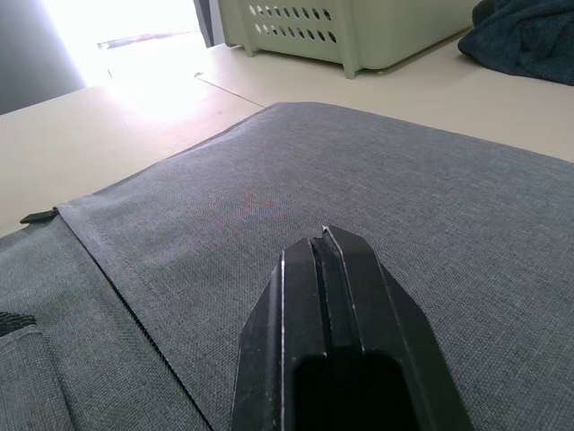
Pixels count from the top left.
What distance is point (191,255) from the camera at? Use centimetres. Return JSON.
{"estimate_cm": 13.0}
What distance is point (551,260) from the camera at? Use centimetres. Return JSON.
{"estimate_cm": 10.9}
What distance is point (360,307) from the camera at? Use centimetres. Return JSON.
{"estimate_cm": 6.1}
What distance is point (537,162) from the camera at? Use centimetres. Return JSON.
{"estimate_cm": 15.5}
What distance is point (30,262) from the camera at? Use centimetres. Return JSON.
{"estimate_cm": 15.1}
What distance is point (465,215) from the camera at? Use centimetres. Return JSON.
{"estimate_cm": 13.1}
